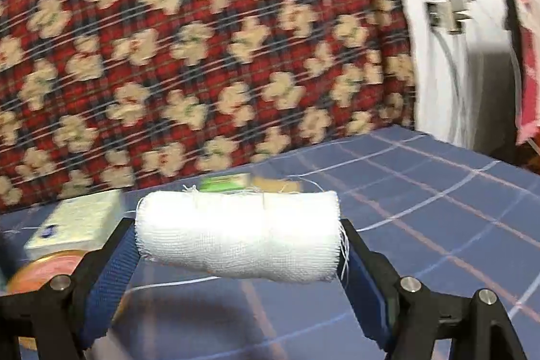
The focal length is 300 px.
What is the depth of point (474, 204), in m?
0.264
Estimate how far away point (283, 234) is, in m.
0.098
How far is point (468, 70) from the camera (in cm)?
64.7
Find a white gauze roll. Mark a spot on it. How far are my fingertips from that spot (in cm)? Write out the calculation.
Where the fingertips would meet: pixel (236, 225), depth ≈ 12.9 cm
White gauze roll: pixel (240, 236), depth ≈ 10.1 cm
Ahead = object depth − fingertip depth = 10.1 − 12.9 = -2.8 cm
Right of the fingertips ≈ 0.1 cm
Down from the fingertips ≈ -0.4 cm
Distance = √(ahead² + right² + down²) = √((-2.8)² + 0.1² + (-0.4)²) = 2.8 cm
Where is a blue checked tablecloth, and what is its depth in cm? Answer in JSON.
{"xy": [471, 221], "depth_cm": 23.9}
